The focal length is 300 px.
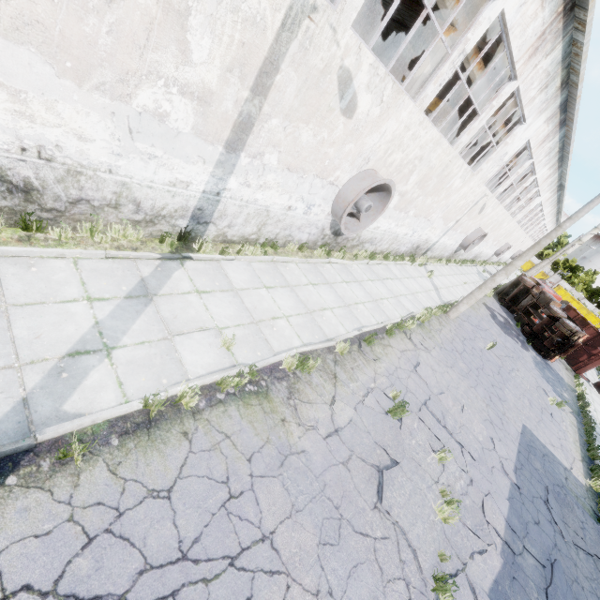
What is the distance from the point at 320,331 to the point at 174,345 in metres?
3.91

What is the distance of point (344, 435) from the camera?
6.07 m

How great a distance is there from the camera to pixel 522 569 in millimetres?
6316

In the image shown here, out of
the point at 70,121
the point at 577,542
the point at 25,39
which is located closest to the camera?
the point at 25,39

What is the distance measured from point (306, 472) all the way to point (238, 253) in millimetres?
5626

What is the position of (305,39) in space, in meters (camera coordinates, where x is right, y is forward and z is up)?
(0.09, 5.36, 4.65)

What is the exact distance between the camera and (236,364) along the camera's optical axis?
5.77m

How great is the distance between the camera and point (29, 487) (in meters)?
3.17

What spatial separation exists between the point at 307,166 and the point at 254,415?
616cm

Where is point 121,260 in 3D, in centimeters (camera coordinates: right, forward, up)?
(-352, 592, 79)

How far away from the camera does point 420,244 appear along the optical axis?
1820 centimetres

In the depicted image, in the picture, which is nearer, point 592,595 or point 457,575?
point 457,575

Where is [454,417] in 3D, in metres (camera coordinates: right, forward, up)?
(4.57, 8.90, -3.49)

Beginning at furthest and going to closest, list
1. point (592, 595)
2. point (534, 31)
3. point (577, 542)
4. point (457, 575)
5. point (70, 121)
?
point (534, 31), point (577, 542), point (592, 595), point (457, 575), point (70, 121)

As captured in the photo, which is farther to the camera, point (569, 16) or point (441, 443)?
point (569, 16)

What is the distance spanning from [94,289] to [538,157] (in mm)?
23540

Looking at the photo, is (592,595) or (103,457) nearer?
(103,457)

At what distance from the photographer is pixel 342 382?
716 centimetres

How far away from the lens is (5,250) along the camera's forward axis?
4621 millimetres

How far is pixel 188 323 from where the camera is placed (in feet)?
18.8

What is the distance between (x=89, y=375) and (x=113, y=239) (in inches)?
124

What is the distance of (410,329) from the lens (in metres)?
11.4

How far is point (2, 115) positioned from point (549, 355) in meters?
27.5
